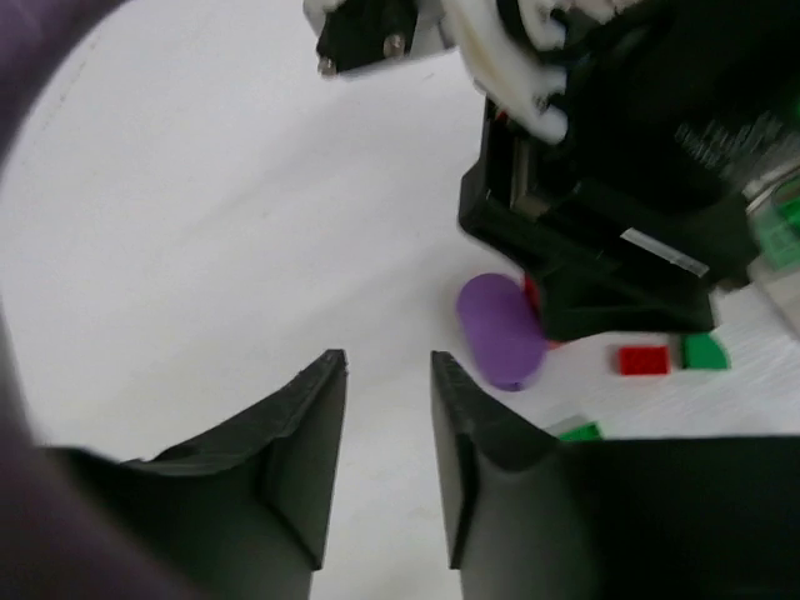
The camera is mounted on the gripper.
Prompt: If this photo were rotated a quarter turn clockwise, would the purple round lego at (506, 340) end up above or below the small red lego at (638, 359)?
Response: above

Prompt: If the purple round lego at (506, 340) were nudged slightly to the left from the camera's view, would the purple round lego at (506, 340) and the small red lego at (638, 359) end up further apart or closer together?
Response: further apart

